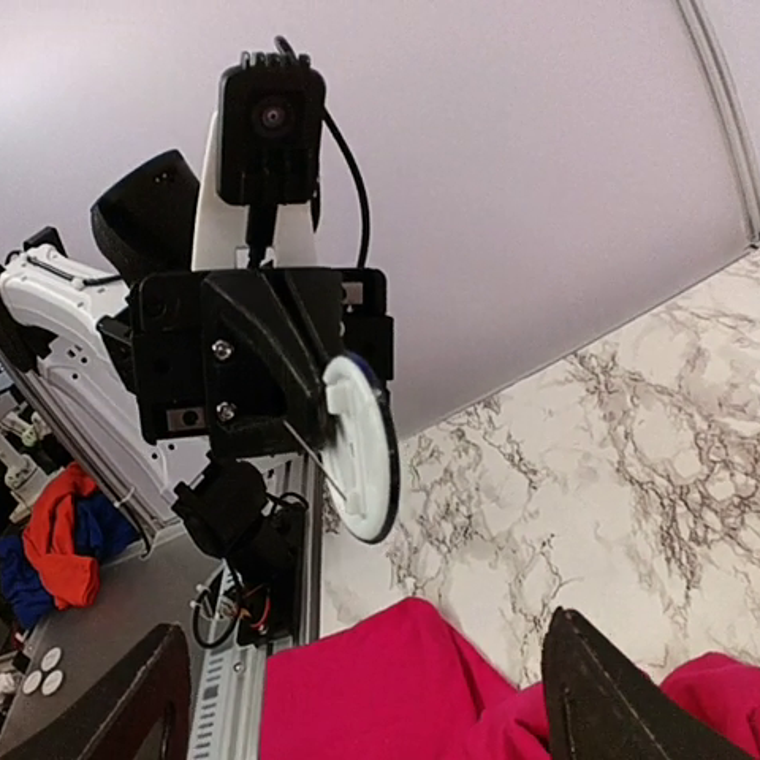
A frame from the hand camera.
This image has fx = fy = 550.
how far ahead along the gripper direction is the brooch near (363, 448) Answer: Approx. 3.3 cm.
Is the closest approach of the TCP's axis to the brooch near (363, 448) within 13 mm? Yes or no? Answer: No.
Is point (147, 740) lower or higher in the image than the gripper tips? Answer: Lower.
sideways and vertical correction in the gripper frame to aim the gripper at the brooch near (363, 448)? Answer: 0.1 cm right, then 2.5 cm up.
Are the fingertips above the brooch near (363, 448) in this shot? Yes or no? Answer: No.
